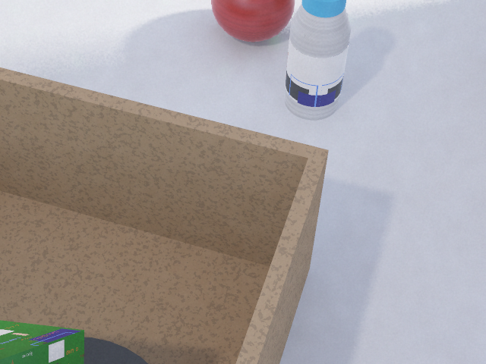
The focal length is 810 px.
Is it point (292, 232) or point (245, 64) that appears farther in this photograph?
point (245, 64)

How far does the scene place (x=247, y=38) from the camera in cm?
64.1

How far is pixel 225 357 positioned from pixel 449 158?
22.9cm

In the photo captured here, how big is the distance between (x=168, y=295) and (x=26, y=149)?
0.129 meters

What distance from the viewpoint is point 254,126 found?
60.7 cm

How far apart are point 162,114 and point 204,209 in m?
0.077

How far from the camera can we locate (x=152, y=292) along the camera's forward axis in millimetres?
513

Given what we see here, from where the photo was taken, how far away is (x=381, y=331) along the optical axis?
504 millimetres

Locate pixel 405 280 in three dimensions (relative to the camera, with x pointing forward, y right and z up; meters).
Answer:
(0.527, 0.106, -0.065)

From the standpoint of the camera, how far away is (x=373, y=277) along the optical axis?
0.528 metres

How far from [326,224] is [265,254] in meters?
0.059

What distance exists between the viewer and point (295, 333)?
502 millimetres

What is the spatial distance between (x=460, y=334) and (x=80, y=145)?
262 mm

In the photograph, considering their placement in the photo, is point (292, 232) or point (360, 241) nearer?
point (292, 232)

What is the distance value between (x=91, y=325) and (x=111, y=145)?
0.113 m

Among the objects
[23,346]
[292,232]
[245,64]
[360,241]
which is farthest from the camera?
[245,64]

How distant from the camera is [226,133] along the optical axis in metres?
0.441

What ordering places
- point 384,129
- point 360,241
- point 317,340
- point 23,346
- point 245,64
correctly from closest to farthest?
point 23,346 → point 317,340 → point 360,241 → point 384,129 → point 245,64

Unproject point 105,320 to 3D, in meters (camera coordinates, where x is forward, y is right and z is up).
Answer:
(0.500, -0.085, -0.086)

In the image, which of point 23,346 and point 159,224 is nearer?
point 23,346

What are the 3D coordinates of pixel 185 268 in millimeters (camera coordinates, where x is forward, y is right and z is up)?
(525, -37, -56)

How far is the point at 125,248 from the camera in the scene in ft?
1.749

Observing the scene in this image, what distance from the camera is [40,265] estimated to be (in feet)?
1.717
